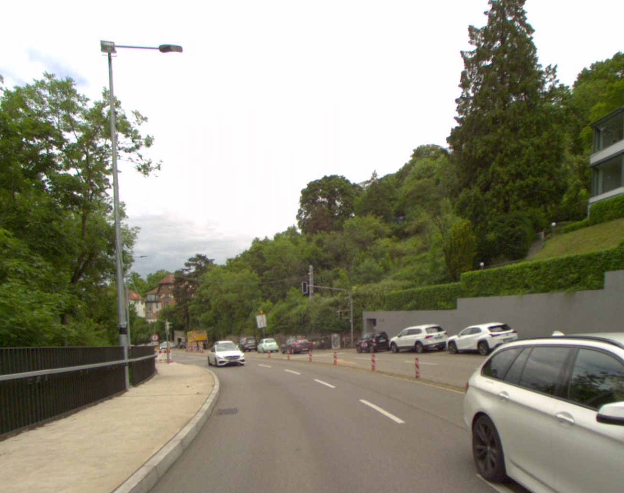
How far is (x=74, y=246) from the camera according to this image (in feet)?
48.6

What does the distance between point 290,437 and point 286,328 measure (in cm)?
4392

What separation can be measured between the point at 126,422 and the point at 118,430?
0.82 m

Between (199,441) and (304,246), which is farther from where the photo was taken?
(304,246)

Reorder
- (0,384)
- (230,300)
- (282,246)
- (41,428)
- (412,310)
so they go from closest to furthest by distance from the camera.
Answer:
(0,384) → (41,428) → (412,310) → (230,300) → (282,246)

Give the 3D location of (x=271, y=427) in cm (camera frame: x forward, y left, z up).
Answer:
(789, 78, -344)

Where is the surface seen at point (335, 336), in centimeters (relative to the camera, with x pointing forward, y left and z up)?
(3962, -223, -825)

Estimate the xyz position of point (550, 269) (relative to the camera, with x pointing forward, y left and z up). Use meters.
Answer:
(21.42, -11.68, -1.16)

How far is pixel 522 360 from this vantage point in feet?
13.0

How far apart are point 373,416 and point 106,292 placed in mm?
33775

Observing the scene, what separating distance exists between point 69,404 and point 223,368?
709 inches

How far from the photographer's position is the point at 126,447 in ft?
19.5

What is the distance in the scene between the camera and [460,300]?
27.3 meters

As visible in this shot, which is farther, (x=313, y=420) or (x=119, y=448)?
(x=313, y=420)

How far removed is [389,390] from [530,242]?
84.8 ft

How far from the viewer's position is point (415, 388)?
1186 cm

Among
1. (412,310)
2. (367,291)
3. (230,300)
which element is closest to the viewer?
(412,310)

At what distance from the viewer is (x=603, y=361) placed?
143 inches

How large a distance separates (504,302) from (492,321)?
1432 millimetres

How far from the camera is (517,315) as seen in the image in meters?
22.3

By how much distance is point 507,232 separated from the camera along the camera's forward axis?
3308cm

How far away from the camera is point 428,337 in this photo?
84.1ft
